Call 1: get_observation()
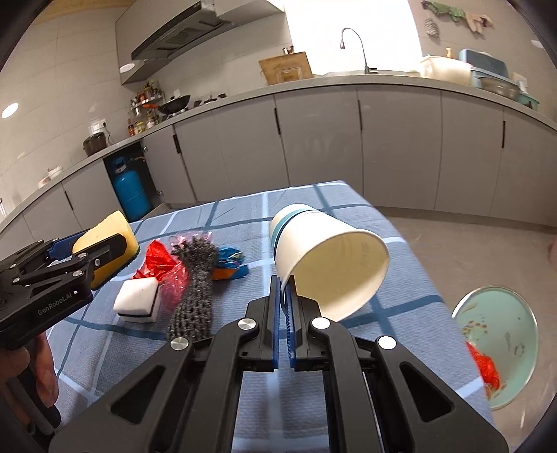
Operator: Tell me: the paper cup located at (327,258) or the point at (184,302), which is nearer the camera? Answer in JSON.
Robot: {"estimate": "paper cup located at (327,258)"}
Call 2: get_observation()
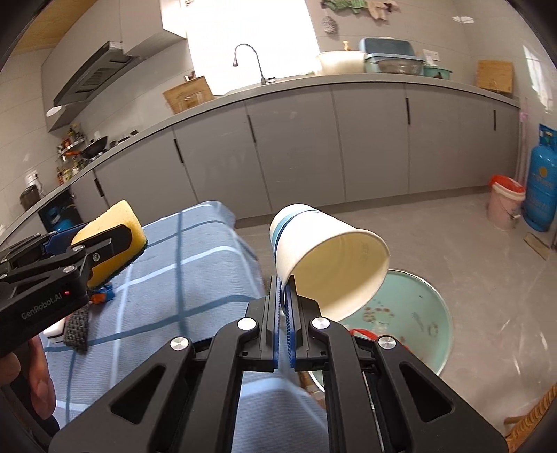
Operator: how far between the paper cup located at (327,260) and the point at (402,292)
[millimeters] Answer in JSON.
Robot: {"estimate_mm": 247}
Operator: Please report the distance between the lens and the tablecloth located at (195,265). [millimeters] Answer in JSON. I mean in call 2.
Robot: {"estimate_mm": 280}
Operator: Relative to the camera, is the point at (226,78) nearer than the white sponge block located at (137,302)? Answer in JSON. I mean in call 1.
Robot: {"estimate": false}
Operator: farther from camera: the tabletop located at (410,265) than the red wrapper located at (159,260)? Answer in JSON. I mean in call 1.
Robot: {"estimate": false}
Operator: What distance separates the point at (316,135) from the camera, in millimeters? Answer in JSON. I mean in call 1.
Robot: {"estimate_mm": 1005}
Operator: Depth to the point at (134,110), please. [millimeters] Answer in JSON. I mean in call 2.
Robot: {"estimate_mm": 1354}
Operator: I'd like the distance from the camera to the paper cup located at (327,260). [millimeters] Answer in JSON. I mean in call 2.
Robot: {"estimate_mm": 155}
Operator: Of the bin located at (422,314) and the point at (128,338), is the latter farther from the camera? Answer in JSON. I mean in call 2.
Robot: {"estimate": false}
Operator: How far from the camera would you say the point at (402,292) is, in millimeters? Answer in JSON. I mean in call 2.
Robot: {"estimate_mm": 309}
